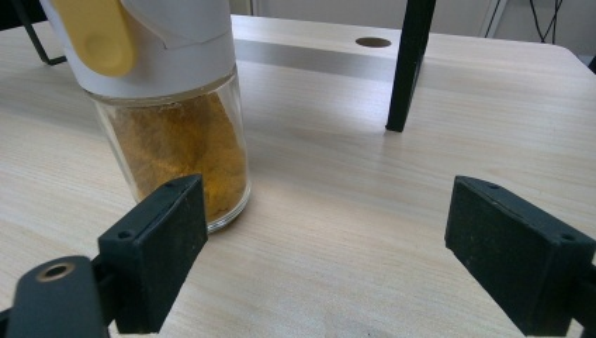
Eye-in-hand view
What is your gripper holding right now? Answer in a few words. Nothing
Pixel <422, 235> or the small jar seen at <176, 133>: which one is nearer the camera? the small jar seen at <176, 133>
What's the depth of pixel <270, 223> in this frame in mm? 158 millimeters
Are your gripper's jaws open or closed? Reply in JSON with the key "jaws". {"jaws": "open"}
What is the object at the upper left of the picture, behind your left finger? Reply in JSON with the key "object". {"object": "glass jar of orange-brown powder with a white and yellow top"}
